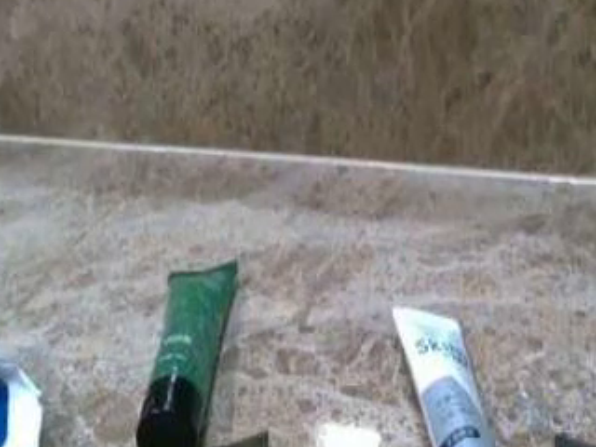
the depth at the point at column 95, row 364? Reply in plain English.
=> Looking through the camera, the point at column 95, row 364 is about 12.2 in away.
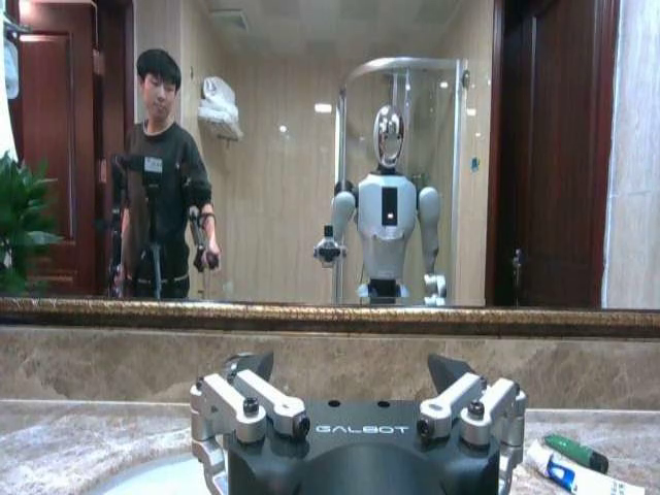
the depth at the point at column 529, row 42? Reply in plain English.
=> Looking through the camera, the point at column 529, row 42 is about 35.6 in away.
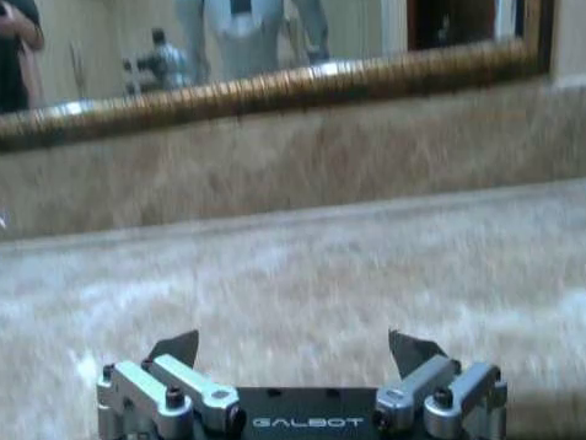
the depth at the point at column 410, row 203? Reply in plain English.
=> Looking through the camera, the point at column 410, row 203 is about 26.1 in away.
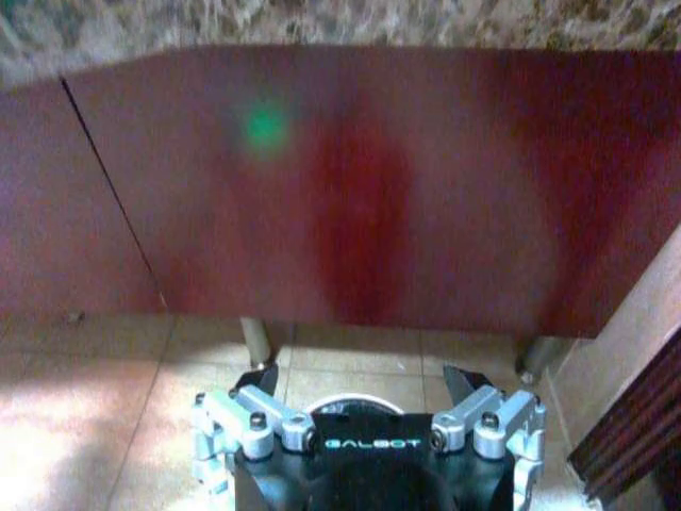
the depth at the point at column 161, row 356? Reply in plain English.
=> Looking through the camera, the point at column 161, row 356 is about 31.7 in away.
